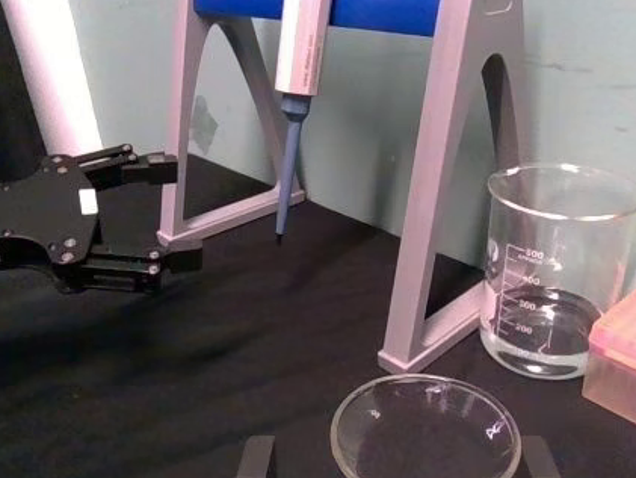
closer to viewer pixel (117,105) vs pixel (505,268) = pixel (505,268)
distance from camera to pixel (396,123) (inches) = 21.1
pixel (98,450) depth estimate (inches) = 13.5
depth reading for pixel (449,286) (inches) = 19.0
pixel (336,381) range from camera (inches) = 15.1
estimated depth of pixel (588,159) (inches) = 15.8
